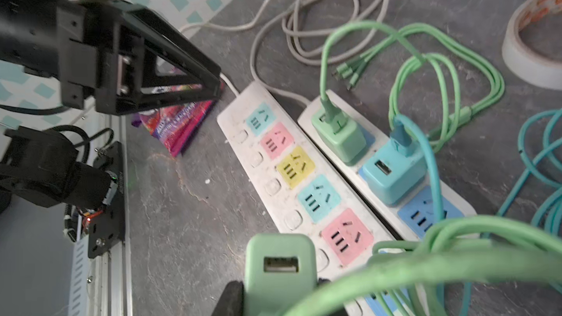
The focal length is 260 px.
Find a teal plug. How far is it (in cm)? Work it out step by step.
Pixel: (394, 169)
Edges: (378, 149), (413, 187)
Size in the image = √((413 − 378)² + (187 − 149)²) = 52 px
Actual size ≈ 3.9 cm
Distance = focal length × actual size / size in the image = 260 × 3.9 / 52 = 19.5 cm
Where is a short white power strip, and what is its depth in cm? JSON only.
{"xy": [311, 203], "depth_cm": 25.2}
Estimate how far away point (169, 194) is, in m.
0.394
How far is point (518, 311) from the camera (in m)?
0.182
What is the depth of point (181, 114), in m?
0.416
